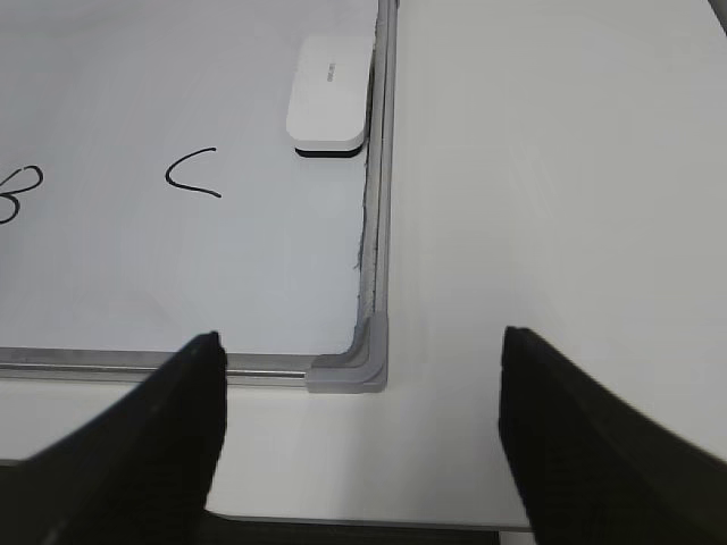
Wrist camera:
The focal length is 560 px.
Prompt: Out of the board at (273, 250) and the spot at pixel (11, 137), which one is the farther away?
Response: the spot at pixel (11, 137)

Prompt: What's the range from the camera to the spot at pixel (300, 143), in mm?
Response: 438 mm

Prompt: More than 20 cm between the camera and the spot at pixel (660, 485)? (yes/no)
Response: no

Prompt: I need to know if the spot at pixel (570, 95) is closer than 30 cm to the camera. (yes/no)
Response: no

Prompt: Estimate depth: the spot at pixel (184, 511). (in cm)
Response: 9.6 cm

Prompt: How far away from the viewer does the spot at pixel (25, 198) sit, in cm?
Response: 44.9 cm

